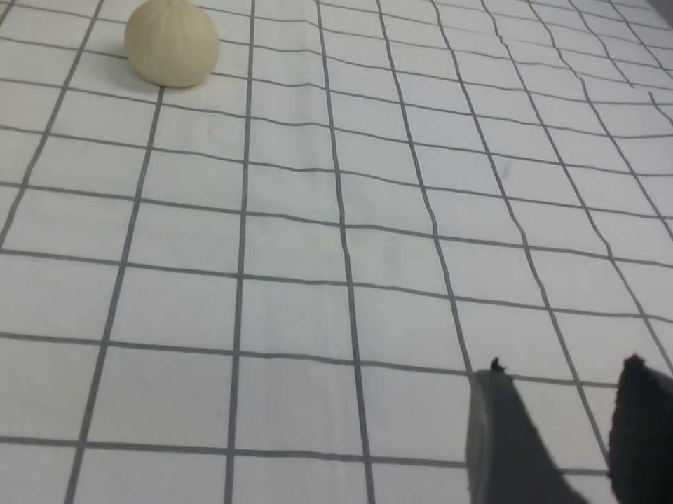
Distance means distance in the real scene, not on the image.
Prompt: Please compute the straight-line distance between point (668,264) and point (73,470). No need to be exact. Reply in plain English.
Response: Point (668,264) and point (73,470) sit about 12 in from each other.

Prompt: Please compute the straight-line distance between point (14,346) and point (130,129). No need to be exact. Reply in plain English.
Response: Point (14,346) and point (130,129) sit about 5 in from each other.

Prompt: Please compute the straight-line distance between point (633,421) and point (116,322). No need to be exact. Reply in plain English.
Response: Point (633,421) and point (116,322) sit about 7 in from each other.

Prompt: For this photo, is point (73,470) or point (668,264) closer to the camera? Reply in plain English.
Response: Between point (73,470) and point (668,264), the one that comes first in depth is point (73,470).

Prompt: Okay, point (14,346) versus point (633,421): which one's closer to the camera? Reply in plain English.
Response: Point (14,346) and point (633,421) differ in depth, and the closer of them is point (633,421).

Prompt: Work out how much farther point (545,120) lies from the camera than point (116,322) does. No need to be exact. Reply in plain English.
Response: Point (545,120) is farther from the camera than point (116,322) by 7 in.

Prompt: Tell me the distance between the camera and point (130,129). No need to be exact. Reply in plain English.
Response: Point (130,129) is at a depth of 13 in.

